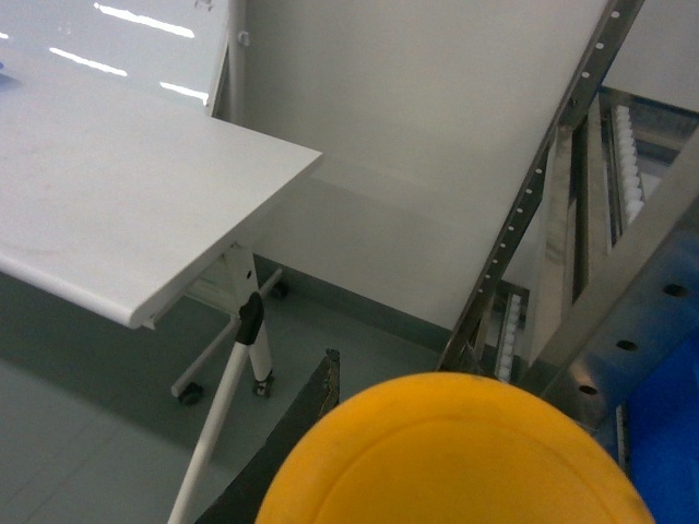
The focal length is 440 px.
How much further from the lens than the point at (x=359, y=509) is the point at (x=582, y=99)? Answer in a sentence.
The depth gap between the point at (x=359, y=509) and the farther point at (x=582, y=99) is 72.4 centimetres.
